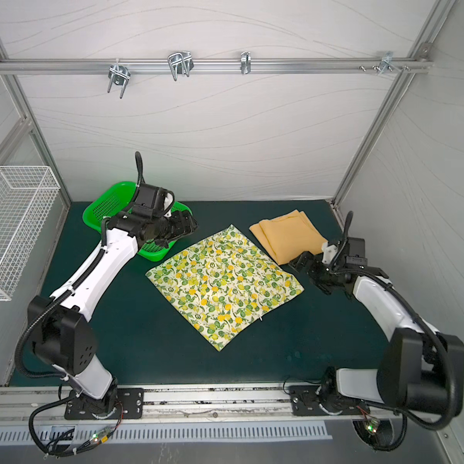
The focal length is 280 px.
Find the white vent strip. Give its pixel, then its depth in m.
(73, 437), 0.709 m
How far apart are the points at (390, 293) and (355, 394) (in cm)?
23.3
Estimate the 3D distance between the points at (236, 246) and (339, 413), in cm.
57.7
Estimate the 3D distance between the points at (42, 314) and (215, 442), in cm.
56.6
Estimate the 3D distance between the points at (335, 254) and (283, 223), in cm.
43.7
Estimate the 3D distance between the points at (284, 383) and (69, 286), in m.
0.63
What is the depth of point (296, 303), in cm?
93.6
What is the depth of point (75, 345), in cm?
43.2
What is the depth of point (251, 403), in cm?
76.6
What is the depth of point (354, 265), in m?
0.65
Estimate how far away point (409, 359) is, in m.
0.43
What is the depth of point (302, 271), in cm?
80.7
